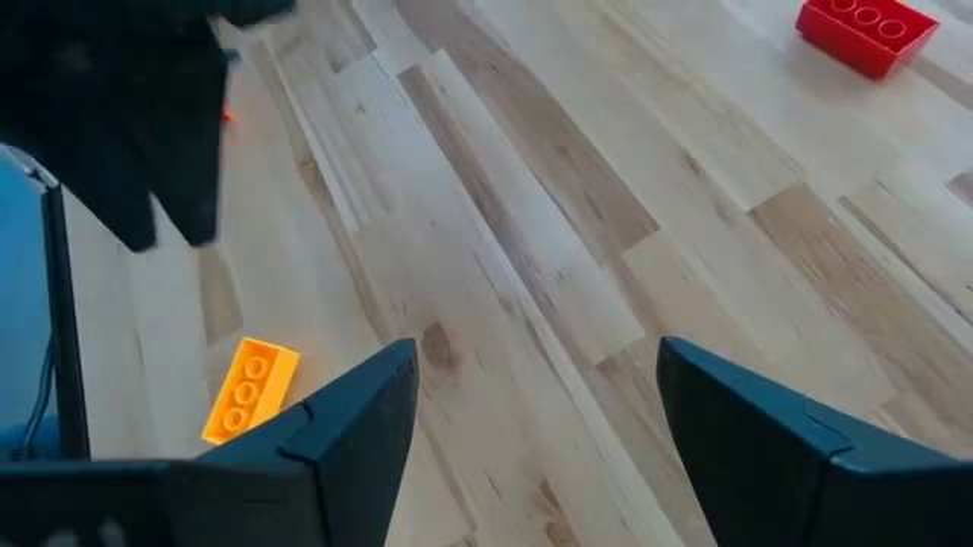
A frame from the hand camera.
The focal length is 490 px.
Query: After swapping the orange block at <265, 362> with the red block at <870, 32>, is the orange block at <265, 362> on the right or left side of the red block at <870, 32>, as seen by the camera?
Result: right
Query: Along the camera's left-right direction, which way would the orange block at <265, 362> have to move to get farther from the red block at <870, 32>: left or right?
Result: left
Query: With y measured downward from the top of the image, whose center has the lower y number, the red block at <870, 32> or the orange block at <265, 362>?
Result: the red block
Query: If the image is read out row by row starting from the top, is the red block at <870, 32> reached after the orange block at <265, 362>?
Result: no
